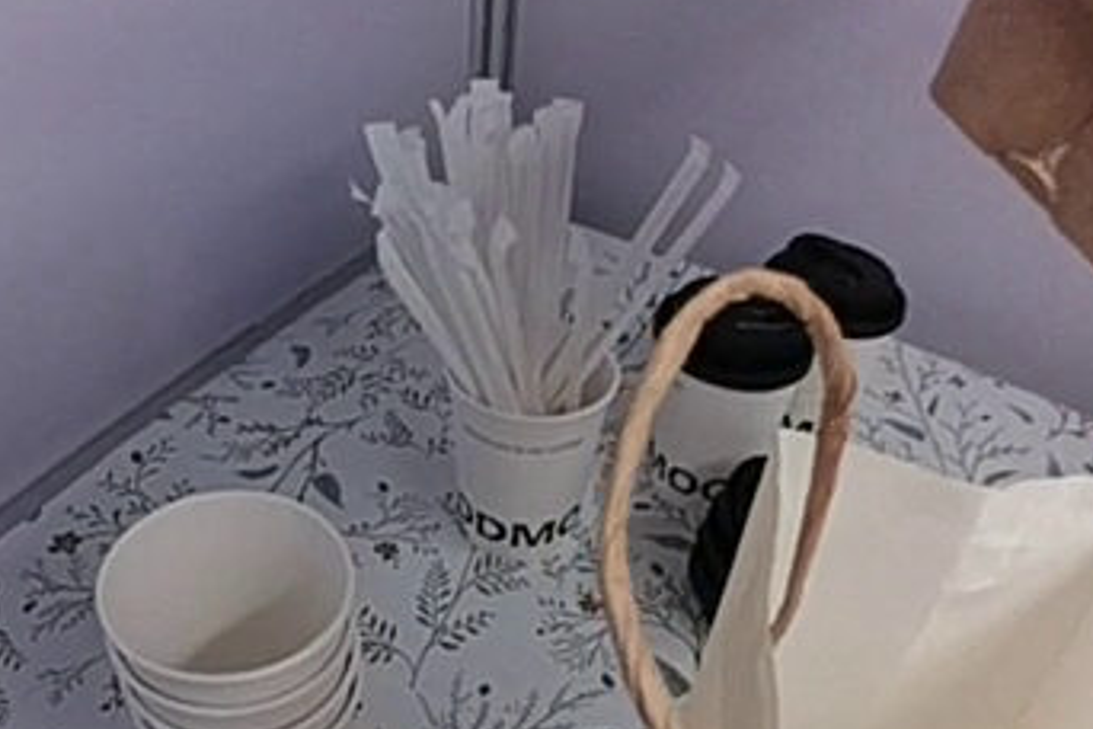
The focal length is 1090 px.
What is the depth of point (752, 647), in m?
0.216
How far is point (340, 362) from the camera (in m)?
0.721
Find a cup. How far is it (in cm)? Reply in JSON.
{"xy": [228, 599], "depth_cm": 40.0}
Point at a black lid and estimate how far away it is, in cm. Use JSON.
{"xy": [861, 289], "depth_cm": 60.6}
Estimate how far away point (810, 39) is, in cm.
76.4
